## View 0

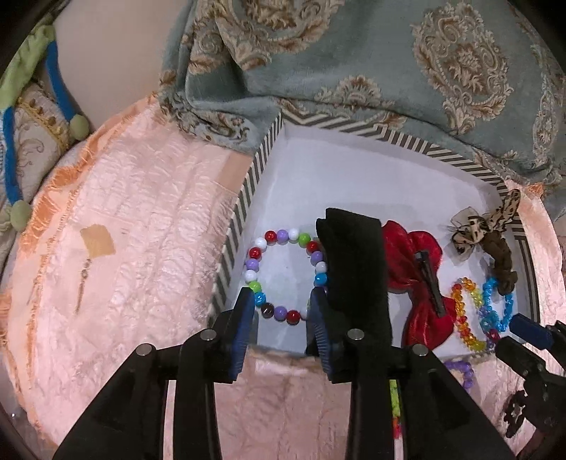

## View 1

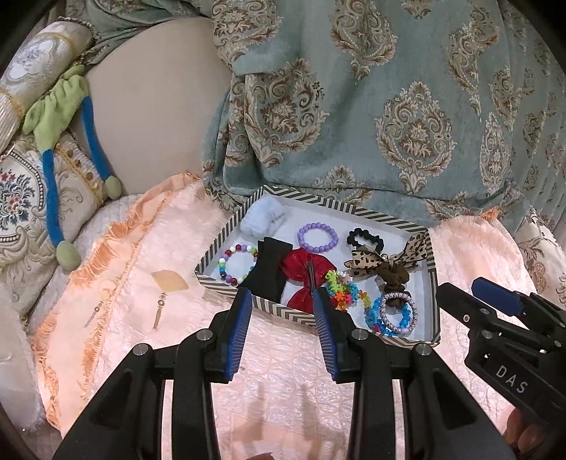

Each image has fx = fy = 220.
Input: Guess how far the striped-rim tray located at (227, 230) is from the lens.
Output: 330 millimetres.
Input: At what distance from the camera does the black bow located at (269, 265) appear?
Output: 280 millimetres.
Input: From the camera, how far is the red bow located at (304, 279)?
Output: 288 millimetres.
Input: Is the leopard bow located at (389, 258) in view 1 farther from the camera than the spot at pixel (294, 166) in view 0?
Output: Yes.
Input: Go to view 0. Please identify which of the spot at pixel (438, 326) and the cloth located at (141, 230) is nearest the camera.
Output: The spot at pixel (438, 326).
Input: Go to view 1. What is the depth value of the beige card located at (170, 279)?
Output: 303 millimetres.
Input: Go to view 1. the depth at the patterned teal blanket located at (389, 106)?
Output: 359 millimetres.
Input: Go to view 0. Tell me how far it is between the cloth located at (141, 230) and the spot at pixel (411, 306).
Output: 253 millimetres.
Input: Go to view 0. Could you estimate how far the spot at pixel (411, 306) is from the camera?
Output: 146 millimetres.
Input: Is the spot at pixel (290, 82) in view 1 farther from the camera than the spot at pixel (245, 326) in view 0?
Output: Yes.
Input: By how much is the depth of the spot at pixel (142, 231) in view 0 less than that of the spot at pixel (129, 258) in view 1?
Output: 136 millimetres.
